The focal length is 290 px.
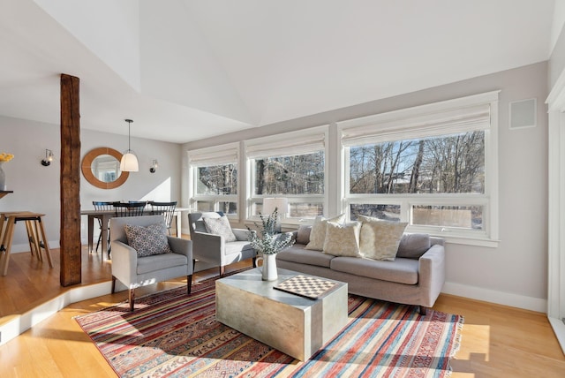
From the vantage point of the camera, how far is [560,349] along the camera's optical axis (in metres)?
2.17

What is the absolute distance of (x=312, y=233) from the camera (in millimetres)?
3801

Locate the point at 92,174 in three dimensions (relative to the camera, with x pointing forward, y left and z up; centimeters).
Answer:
(571, 377, 29)

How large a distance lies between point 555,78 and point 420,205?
1728 mm

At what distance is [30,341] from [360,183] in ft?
12.7

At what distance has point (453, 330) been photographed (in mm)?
2443

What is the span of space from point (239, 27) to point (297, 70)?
2.96 feet

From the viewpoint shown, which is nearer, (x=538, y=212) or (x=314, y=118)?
(x=538, y=212)

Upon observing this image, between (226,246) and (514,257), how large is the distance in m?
3.25

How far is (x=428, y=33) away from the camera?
294 centimetres

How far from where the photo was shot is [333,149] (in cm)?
435

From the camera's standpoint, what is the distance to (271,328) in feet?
7.06

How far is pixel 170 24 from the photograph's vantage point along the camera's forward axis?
141 inches

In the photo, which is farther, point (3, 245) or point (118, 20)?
point (3, 245)

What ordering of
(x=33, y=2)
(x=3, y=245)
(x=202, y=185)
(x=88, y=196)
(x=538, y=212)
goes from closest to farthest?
(x=33, y=2) < (x=538, y=212) < (x=3, y=245) < (x=88, y=196) < (x=202, y=185)

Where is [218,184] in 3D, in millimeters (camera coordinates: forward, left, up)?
(6461, 1434, 109)

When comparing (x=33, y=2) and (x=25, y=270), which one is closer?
(x=33, y=2)

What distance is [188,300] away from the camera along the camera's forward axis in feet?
10.1

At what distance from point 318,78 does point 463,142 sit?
197cm

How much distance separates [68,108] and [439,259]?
4.17m

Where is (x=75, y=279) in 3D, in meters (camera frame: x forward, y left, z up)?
(3.15, 2.26, -0.99)

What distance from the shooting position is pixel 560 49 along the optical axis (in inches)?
94.1

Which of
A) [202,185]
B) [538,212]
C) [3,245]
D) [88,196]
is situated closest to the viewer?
[538,212]
